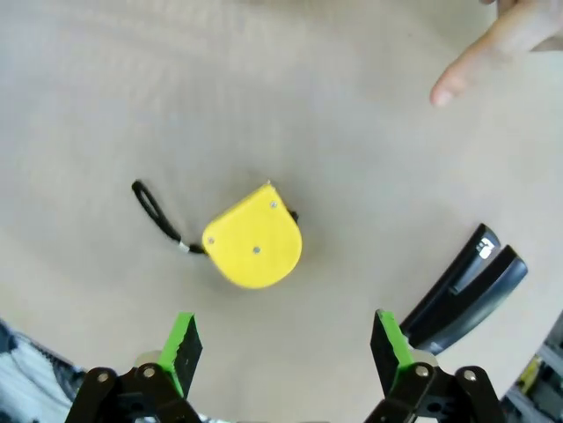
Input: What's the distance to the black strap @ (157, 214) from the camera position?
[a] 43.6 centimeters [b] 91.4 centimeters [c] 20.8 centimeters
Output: [c] 20.8 centimeters
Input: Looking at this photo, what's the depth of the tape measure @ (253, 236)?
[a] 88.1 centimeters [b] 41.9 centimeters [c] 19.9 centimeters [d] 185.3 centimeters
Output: [c] 19.9 centimeters
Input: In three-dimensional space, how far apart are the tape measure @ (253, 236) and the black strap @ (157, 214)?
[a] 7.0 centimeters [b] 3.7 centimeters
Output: [a] 7.0 centimeters
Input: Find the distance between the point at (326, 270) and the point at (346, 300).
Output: 3.2 centimeters
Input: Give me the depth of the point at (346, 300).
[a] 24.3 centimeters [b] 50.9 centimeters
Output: [a] 24.3 centimeters
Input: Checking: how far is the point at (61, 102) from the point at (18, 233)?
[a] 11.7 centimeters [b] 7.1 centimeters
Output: [a] 11.7 centimeters
